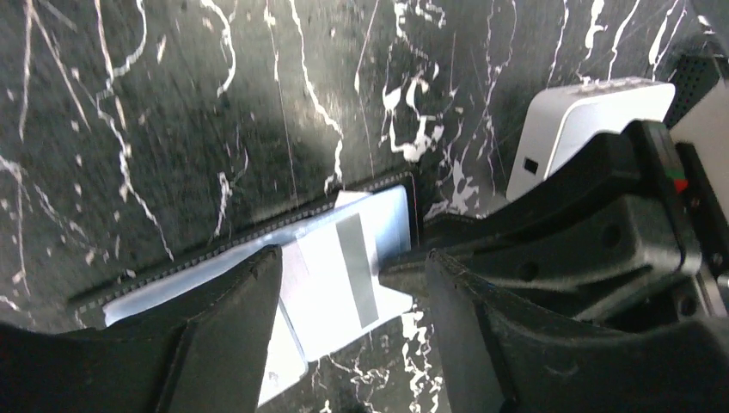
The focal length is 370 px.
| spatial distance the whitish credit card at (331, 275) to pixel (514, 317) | 116 mm |
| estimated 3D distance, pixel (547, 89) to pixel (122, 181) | 210 mm |
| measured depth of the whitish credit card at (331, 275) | 184 mm |
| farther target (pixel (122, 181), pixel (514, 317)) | pixel (122, 181) |
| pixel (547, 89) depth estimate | 204 mm |
